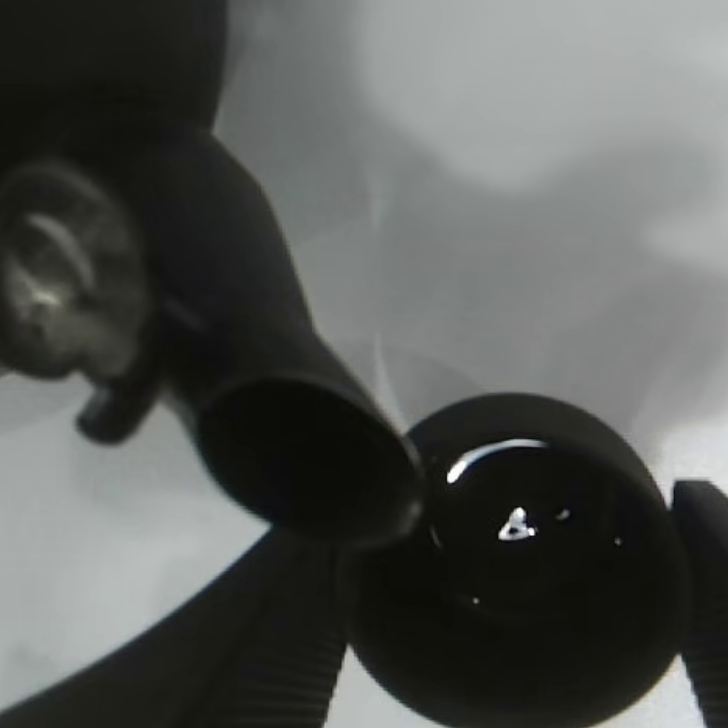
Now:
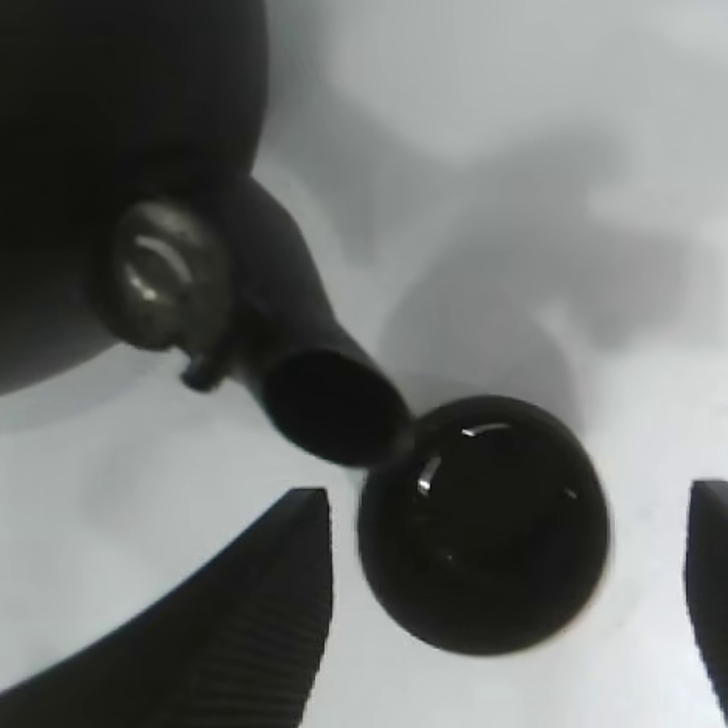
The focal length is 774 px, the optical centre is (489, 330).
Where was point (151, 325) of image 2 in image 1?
[43, 343]
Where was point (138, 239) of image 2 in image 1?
[27, 217]
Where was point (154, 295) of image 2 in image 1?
[45, 301]
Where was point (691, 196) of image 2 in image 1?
out of view
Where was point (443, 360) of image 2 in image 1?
[461, 353]
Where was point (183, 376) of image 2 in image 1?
[81, 421]
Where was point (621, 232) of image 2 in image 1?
[677, 197]
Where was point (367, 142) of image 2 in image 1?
[368, 90]
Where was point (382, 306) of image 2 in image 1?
[389, 289]
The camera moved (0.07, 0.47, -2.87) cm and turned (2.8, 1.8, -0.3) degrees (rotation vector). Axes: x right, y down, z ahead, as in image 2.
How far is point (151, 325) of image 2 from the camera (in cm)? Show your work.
Same point in image 1: (43, 343)
Lens distortion: small
With the camera's turn undone = (43, 343) rotated by (-2.8, -1.8, 0.3) degrees = (9, 379)
Disparity in x = 9 - 151 = -142 px
Pixels from centre = 9 - 489 = -480 px
Depth = (focal length · move right - pixels from centre · move ahead) / disparity = (774 · 0.07 - (-480) · (-2.87)) / (-142) = (54.18 - 1377.6) / (-142) = -1323.42 / (-142) = 9.3 cm
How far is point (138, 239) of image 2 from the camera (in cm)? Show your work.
Same point in image 1: (27, 217)
Lens distortion: small
With the camera's turn undone = (27, 217) rotated by (-2.8, -1.8, 0.3) degrees = (-3, 251)
Disparity in x = -3 - 138 = -141 px
Pixels from centre = -3 - 489 = -492 px
Depth = (focal length · move right - pixels from centre · move ahead) / disparity = (774 · 0.07 - (-492) · (-2.87)) / (-141) = (54.18 - 1412.04) / (-141) = -1357.86 / (-141) = 9.6 cm
